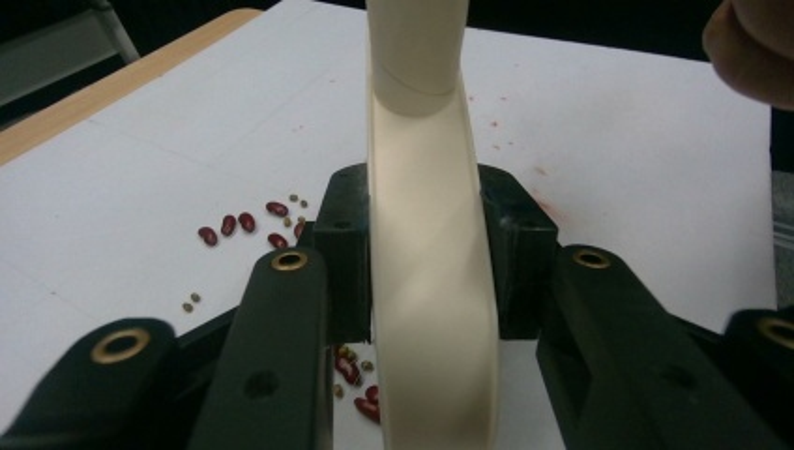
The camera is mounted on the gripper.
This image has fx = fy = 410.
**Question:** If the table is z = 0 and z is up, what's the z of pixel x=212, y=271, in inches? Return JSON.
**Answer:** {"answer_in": 0.0}

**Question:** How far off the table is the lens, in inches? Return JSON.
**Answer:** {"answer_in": 7.2}

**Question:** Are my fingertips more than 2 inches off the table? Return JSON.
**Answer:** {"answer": true}

